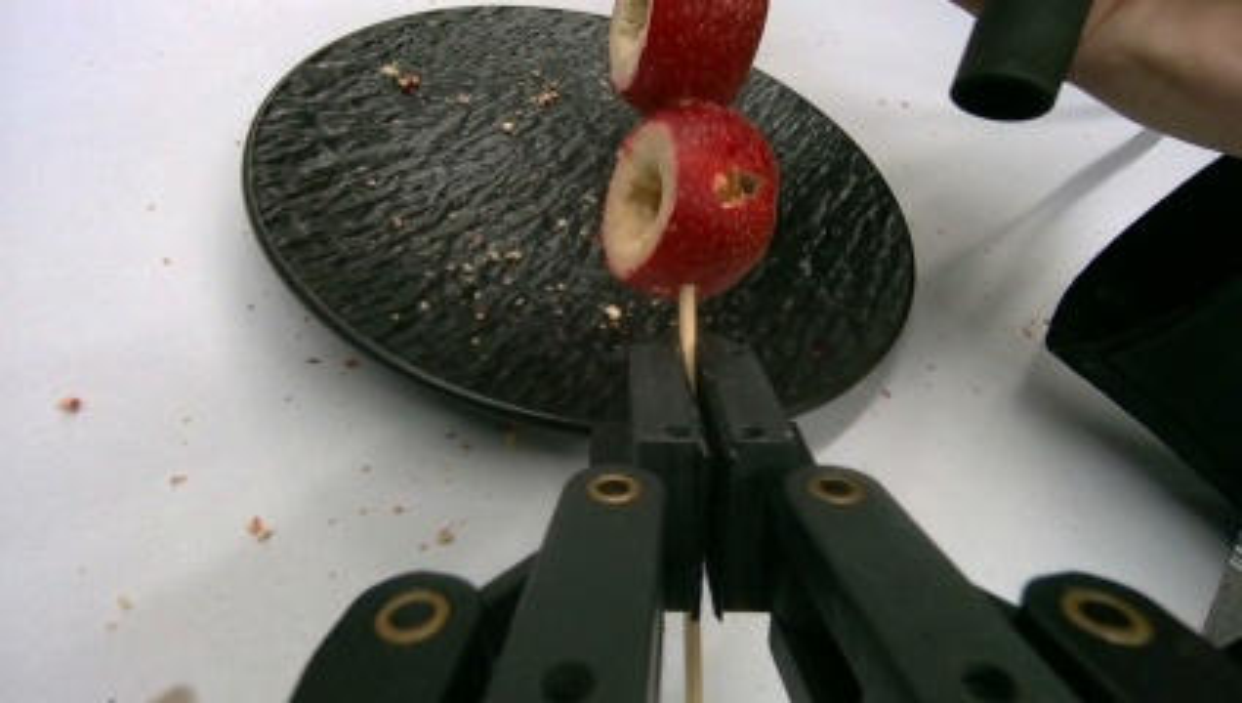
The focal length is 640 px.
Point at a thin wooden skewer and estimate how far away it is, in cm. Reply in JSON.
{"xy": [686, 306], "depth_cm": 9.9}
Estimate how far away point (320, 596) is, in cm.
12.8
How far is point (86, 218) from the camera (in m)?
0.18
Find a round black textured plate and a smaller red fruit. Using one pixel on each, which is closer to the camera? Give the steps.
Round black textured plate: at (426, 188), depth ≈ 19.5 cm
Smaller red fruit: at (695, 180), depth ≈ 8.8 cm
Comparison: 8.8 < 19.5
Answer: smaller red fruit
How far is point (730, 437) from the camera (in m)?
0.08
